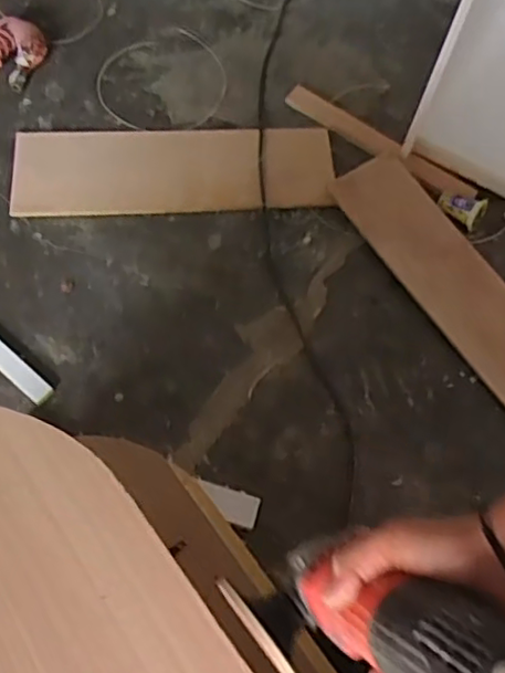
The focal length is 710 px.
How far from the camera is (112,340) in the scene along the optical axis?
134.7 centimetres

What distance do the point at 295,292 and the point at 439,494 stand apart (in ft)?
1.56

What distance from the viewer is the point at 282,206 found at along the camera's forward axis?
152.4 centimetres

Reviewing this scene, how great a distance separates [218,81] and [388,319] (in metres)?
0.71

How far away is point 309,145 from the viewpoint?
5.151ft

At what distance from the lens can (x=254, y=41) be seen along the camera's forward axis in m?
1.67

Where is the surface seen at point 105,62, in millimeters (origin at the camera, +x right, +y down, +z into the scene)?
(-341, -636, 1650)

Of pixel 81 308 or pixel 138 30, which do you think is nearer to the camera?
pixel 81 308

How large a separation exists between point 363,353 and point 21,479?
0.95 m

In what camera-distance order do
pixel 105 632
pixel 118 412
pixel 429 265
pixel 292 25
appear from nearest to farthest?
pixel 105 632
pixel 118 412
pixel 429 265
pixel 292 25

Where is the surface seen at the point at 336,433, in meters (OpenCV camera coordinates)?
(0.156, 0.181, 1.316)

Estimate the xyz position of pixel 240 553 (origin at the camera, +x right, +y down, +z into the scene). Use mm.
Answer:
(-14, 244, 794)

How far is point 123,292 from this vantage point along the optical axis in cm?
139.5

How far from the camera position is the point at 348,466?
4.208ft

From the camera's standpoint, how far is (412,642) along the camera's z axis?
0.34 metres

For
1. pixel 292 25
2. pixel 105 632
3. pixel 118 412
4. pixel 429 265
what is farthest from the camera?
pixel 292 25

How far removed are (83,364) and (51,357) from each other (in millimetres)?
63

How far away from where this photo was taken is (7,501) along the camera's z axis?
537 millimetres

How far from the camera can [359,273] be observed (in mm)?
1459

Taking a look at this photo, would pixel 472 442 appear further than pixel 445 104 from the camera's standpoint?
No

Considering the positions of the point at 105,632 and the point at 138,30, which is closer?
the point at 105,632

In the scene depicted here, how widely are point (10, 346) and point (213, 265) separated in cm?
42.3

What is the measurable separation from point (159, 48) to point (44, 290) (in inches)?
27.14
